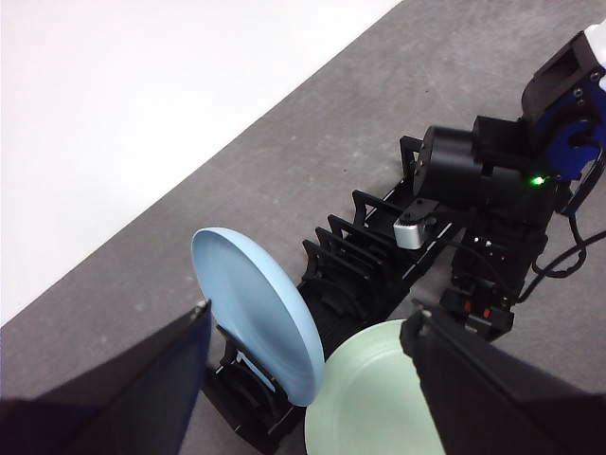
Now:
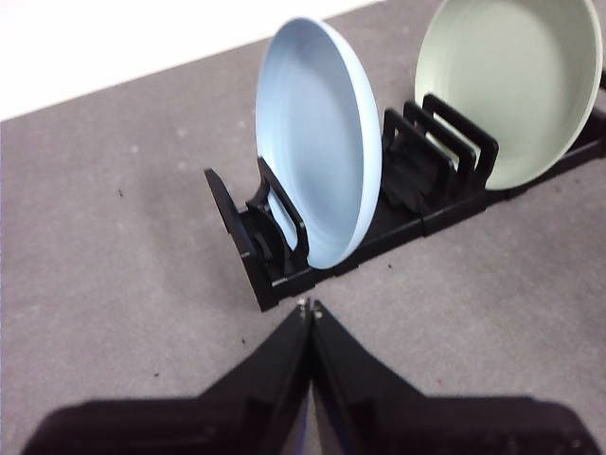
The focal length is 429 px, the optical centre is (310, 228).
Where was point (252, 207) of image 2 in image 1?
[226, 365]
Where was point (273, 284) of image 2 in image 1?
[268, 433]
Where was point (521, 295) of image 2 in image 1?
hidden
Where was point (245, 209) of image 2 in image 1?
[221, 367]
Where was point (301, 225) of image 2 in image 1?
[272, 379]
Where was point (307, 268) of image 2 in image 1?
[290, 407]
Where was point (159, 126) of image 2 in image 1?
[117, 307]
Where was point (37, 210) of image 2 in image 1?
hidden
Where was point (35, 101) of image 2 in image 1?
out of view
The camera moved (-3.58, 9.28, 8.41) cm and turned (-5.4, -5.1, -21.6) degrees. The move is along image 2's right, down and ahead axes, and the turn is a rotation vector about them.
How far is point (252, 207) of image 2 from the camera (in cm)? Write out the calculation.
Same point in image 1: (226, 365)
Lens distortion: small
Corrected for the turn = (226, 365) rotated by (5.4, 5.1, 21.6) degrees = (230, 289)
Disparity in y = 289 − 207 = 82 px
Pixels from centre = 289 − 228 = 61 px
Depth = (focal length × move down − pixels from centre × move ahead) / disparity = (429 × 9.28 − 61 × 8.41) / 82 = (3981.12 − 513.01) / 82 = 3468.11 / 82 = 42.3 cm
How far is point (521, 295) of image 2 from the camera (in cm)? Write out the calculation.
Same point in image 1: hidden, so can't triangulate
Depth ≈ 35.6 cm
